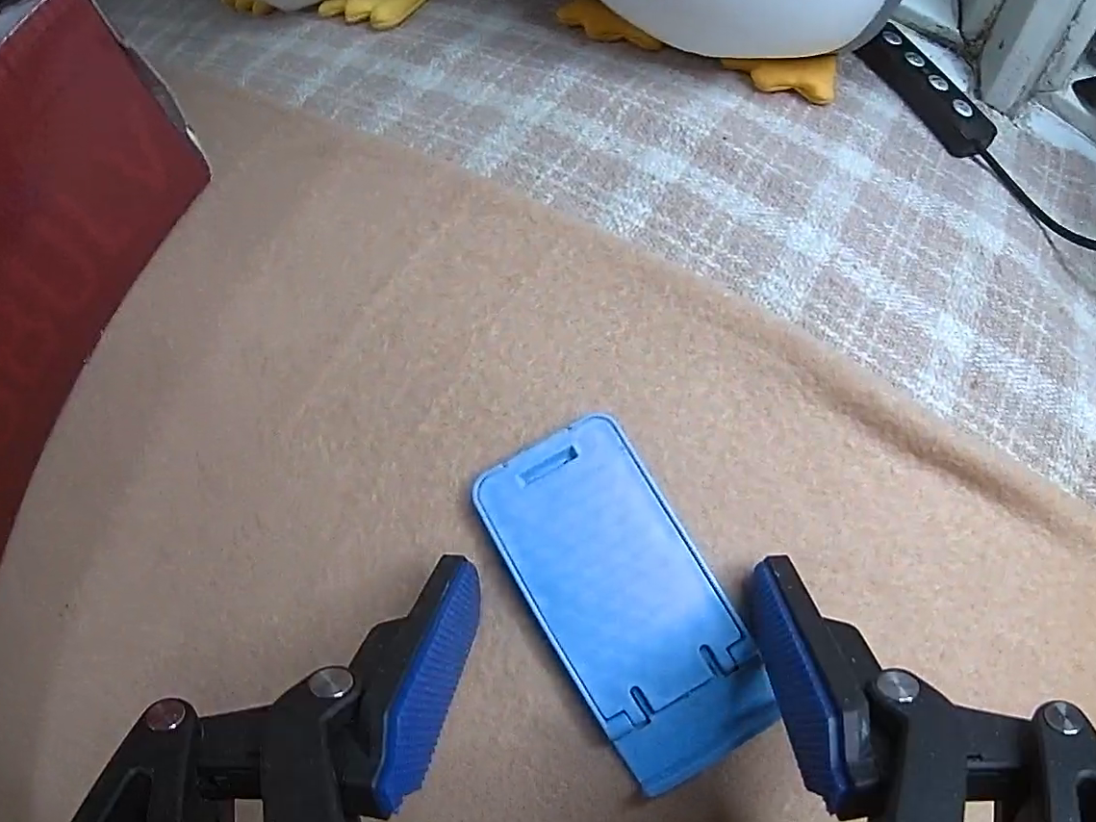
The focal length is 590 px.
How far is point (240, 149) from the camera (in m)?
0.17
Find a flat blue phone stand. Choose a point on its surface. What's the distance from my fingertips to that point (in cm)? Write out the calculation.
Where the fingertips would meet: at (617, 579), depth ≈ 12.9 cm
Flat blue phone stand: at (620, 605), depth ≈ 11.8 cm
Forward = object depth − fingertip depth = 11.8 − 12.9 = -1.1 cm
Right of the fingertips ≈ 0.1 cm
Down from the fingertips ≈ 0.3 cm
Straight-line distance = √(forward² + right² + down²) = √((-1.1)² + 0.1² + 0.3²) = 1.1 cm
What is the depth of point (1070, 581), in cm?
11.8
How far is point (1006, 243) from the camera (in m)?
0.15
